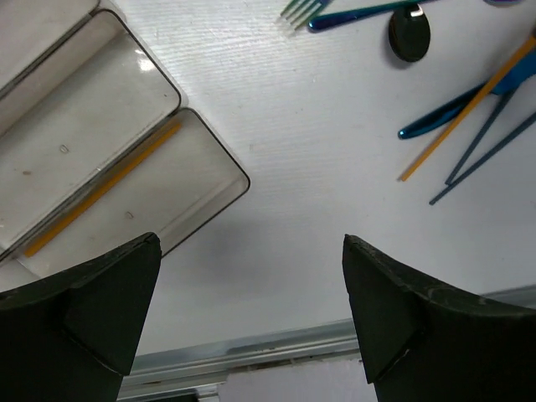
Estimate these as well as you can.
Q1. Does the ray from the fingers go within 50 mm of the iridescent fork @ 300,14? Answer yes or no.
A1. yes

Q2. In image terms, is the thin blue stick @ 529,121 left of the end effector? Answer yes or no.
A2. no

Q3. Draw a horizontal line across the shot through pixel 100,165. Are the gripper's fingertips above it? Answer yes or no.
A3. no

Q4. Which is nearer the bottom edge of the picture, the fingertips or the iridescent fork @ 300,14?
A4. the fingertips

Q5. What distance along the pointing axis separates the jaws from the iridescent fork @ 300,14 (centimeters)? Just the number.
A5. 22.1

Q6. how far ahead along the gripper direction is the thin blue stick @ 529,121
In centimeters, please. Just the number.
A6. 19.3

